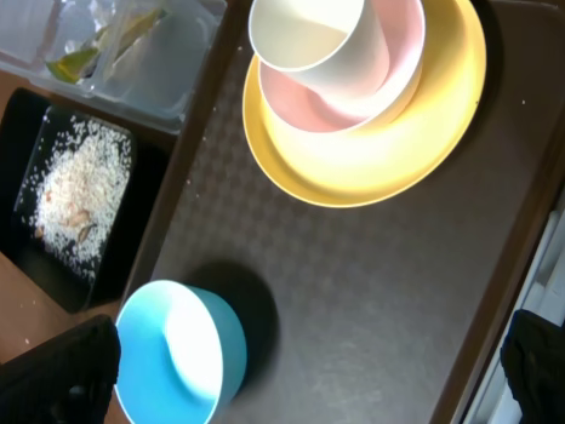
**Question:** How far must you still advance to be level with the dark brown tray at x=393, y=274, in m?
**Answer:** 0.154 m

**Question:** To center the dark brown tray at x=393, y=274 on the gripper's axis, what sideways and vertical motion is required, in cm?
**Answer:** right 6.0 cm and down 8.5 cm

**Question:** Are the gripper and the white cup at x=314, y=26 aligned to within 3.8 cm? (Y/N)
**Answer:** N

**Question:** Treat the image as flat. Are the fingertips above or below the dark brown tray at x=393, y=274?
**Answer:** below

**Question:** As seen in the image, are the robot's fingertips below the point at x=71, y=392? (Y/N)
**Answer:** N

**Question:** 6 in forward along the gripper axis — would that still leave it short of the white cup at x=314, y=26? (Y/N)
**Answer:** Y

